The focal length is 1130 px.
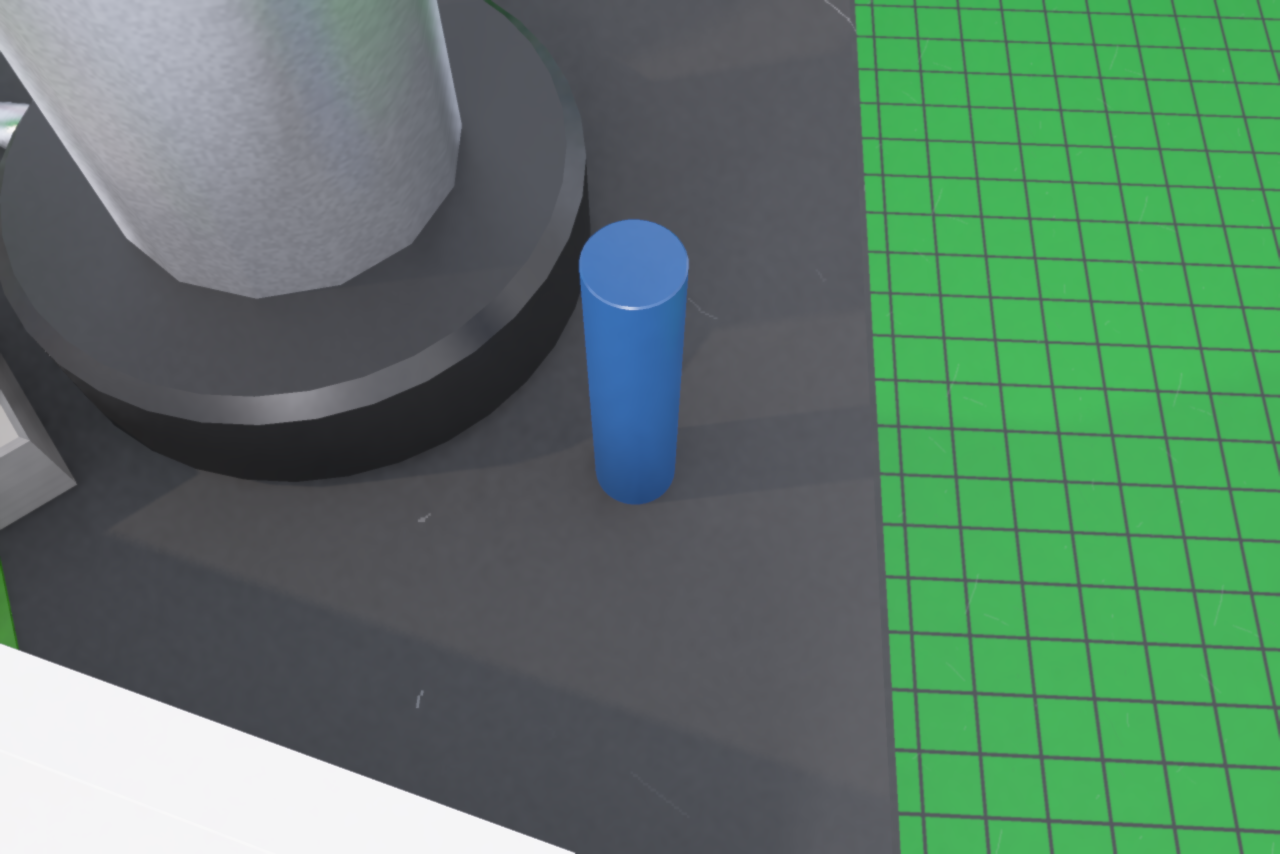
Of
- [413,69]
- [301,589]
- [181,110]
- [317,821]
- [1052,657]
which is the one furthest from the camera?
[1052,657]

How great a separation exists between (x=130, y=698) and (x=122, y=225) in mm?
114

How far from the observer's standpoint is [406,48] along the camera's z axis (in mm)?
200

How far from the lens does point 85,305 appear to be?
226 millimetres

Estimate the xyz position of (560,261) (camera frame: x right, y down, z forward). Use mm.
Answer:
(-17, -35, 239)

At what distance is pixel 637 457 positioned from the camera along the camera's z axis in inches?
8.78

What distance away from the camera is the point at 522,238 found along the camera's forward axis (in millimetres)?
233

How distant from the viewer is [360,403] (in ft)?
0.721

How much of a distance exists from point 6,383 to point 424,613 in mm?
103

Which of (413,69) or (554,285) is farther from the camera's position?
(554,285)

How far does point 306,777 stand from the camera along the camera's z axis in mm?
146

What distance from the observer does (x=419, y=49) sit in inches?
8.03

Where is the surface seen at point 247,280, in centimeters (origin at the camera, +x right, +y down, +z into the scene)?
(-7.7, -2.9, 22.1)

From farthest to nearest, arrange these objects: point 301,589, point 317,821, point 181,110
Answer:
point 301,589, point 181,110, point 317,821

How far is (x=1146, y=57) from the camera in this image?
1166 mm

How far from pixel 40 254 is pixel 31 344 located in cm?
4.0

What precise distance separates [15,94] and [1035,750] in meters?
0.791

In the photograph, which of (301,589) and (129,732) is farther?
(301,589)

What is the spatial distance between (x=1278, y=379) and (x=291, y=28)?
102.5cm

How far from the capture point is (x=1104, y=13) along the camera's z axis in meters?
1.194

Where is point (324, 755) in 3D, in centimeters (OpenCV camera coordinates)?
(-6.2, 6.4, 22.0)

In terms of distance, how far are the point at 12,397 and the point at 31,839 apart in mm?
89
